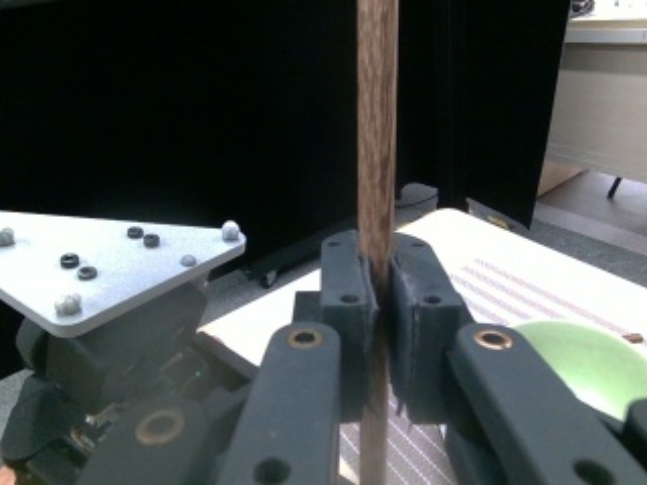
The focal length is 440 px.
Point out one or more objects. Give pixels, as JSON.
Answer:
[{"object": "chopstick", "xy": [375, 152]}]

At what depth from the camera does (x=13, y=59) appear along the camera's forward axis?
0.966 meters

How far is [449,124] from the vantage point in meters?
1.535

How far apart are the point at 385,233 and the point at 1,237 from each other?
113 millimetres

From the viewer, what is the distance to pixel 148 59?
1.102 metres

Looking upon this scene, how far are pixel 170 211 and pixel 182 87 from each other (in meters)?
0.352

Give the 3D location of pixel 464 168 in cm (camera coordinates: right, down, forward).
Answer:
(52.3, -27.4, 161.9)

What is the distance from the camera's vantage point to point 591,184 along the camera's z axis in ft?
6.315

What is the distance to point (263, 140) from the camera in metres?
1.357

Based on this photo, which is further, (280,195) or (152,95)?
(280,195)

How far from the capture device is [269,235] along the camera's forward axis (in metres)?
1.536

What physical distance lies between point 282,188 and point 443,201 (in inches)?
26.20

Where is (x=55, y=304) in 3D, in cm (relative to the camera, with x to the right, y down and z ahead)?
(-6.9, 1.6, 11.4)

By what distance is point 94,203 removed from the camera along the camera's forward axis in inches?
46.30

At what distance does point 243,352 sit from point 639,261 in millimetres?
1512

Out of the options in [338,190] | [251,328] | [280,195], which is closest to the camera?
[251,328]

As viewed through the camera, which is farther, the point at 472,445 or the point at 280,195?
the point at 280,195

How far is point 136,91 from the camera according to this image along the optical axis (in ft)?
3.666
